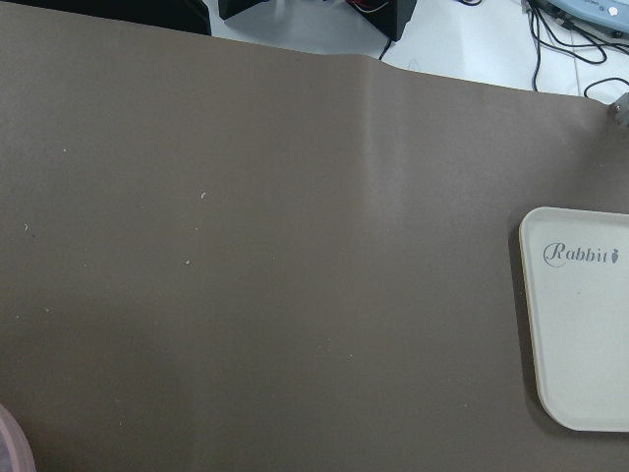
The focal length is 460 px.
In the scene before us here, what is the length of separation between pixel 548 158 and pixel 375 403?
1.121 ft

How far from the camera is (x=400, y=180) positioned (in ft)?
1.617

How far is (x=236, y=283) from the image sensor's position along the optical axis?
433 mm

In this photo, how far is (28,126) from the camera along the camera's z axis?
0.465 metres

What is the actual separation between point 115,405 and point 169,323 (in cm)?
8.0

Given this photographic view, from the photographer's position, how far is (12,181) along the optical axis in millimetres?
443

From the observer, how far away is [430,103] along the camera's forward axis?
534 mm

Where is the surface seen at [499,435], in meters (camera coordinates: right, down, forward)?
(0.167, 0.177, 0.412)

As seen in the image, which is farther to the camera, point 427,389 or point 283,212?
point 283,212

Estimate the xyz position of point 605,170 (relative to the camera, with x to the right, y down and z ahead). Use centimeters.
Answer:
(33.7, -7.9, 52.8)

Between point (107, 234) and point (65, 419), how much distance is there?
165mm

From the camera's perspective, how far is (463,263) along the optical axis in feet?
1.534

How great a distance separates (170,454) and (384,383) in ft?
0.633

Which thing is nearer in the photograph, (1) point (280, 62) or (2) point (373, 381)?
(2) point (373, 381)

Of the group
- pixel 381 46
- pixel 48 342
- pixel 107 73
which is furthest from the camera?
pixel 381 46

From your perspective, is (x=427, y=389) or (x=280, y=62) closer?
(x=427, y=389)

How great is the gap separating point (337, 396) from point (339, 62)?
14.61 inches

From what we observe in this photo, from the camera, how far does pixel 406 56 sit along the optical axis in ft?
2.266

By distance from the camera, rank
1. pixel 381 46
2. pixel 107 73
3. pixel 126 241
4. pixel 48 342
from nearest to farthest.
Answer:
pixel 48 342 → pixel 126 241 → pixel 107 73 → pixel 381 46

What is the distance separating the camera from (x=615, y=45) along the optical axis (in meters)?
0.749

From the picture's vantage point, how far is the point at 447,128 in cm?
52.4

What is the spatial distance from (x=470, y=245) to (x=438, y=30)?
413 mm

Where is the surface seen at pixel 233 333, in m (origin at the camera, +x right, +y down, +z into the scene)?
(-0.074, 0.087, 0.417)
